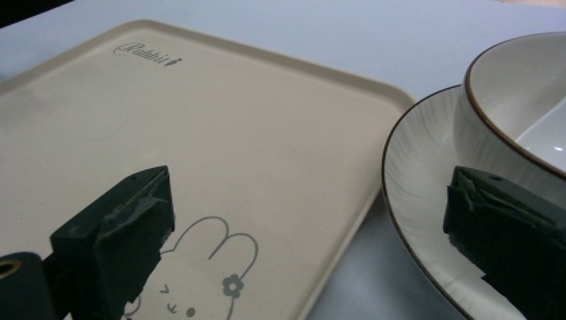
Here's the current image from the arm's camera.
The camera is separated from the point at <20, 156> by 9.3 inches.
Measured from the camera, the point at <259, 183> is 7.7 inches away.
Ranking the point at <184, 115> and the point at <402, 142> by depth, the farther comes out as the point at <184, 115>.
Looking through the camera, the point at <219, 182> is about 7.8 inches away.
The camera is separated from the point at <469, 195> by 3.1 inches.
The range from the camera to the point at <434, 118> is 7.5 inches.
